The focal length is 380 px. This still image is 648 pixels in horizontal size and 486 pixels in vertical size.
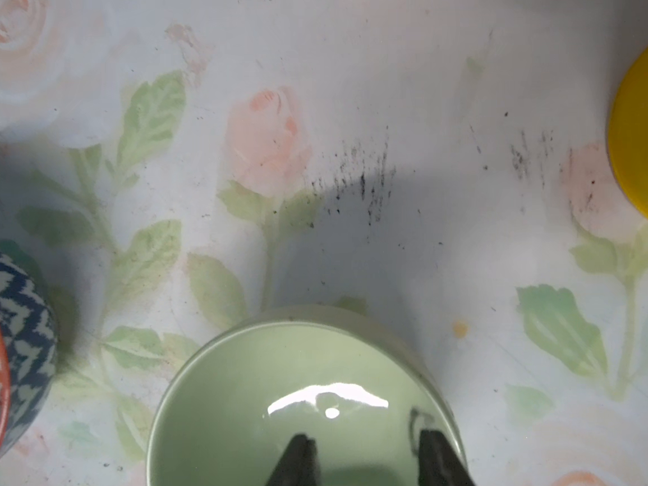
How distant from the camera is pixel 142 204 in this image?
0.688 feet

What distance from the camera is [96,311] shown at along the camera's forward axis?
22.0cm

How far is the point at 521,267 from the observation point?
17.2 centimetres

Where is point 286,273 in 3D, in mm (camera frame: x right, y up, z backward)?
(-18, -14, -196)

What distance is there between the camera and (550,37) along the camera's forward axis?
0.526 feet

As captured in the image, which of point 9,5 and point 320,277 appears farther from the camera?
point 9,5

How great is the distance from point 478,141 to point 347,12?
0.09 metres

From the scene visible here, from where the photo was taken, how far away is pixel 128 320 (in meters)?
0.22

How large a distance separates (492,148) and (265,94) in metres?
0.11

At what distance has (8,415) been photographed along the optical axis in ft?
0.56

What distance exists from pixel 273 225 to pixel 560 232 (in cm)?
13.8

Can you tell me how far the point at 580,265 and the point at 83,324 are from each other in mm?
259

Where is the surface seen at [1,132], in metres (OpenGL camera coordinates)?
(-0.177, 0.057, -0.225)

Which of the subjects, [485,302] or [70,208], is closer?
[485,302]

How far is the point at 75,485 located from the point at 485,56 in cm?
30.9

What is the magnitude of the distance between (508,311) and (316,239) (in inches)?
3.88

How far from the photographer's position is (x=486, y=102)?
16.9 cm

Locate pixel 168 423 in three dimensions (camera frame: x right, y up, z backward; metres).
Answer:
(-0.053, -0.059, -0.139)

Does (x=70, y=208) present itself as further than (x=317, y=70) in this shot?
Yes

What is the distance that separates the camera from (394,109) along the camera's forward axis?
0.18 m

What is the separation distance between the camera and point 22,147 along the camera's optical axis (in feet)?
0.73
